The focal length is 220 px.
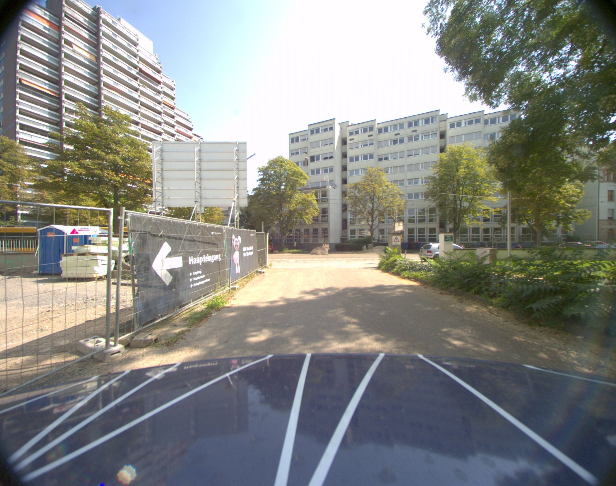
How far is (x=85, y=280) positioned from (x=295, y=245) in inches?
1209

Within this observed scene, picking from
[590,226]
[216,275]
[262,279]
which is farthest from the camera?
[590,226]

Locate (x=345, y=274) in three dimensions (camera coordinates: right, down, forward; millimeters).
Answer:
(1795, 1444, 10563)

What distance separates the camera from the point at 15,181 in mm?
19375

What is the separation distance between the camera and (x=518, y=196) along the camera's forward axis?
6725mm

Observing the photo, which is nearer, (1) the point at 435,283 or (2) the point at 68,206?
(1) the point at 435,283

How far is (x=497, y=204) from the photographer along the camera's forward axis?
133 feet

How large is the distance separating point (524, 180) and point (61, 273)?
58.9ft

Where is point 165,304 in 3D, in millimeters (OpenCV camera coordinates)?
(-2614, 1068, 3920)

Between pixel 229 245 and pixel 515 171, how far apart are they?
8519 mm

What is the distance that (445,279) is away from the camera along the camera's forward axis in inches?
243

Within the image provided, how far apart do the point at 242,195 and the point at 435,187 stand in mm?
39728

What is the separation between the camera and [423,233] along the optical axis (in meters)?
43.8

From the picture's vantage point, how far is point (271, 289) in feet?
24.6

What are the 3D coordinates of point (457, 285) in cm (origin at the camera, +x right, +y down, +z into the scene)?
(362, 97, 530)

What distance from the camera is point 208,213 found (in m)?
31.9

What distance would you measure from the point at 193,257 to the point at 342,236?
1700 inches

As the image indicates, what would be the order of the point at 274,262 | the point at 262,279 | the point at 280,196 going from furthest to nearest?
the point at 280,196, the point at 274,262, the point at 262,279

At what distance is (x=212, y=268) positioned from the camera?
5.92 m

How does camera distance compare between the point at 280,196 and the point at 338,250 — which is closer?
the point at 280,196

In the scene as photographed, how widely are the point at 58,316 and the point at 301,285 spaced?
253 inches

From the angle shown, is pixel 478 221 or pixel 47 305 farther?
pixel 478 221

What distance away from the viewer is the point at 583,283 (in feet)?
10.1
